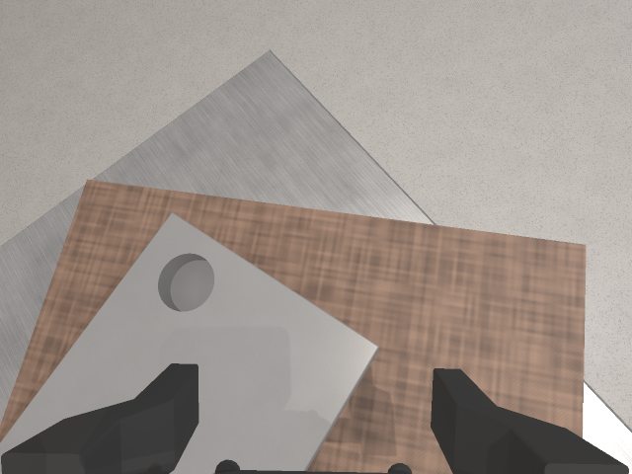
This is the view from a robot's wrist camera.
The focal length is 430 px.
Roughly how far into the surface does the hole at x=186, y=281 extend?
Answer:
14 millimetres.
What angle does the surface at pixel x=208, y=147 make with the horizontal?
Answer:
0°.
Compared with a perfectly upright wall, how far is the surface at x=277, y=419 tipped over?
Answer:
90°.
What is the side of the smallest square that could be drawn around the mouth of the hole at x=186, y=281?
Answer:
30 millimetres.
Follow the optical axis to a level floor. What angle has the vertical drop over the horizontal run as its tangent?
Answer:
72°.
